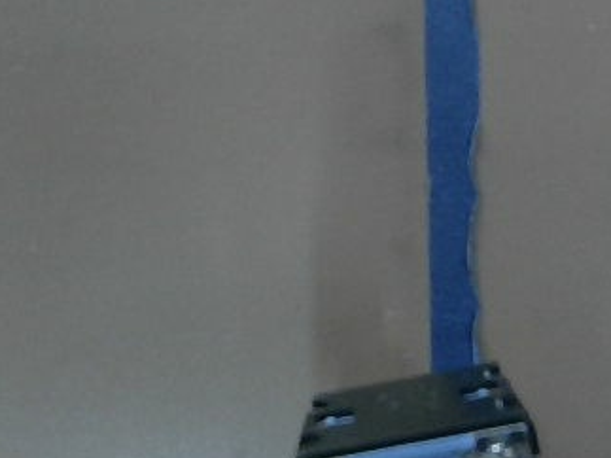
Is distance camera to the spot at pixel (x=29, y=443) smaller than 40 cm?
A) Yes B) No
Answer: A
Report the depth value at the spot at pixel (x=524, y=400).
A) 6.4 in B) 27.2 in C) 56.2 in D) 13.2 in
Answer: A
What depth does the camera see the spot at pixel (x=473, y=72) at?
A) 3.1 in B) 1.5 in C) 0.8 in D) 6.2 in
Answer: D
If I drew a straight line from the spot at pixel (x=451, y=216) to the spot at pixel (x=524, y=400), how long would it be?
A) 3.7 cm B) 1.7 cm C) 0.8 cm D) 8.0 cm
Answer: A
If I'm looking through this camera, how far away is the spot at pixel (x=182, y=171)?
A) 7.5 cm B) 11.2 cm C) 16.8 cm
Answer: C
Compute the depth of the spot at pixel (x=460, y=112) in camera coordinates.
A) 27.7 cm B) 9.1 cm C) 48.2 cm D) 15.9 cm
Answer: D
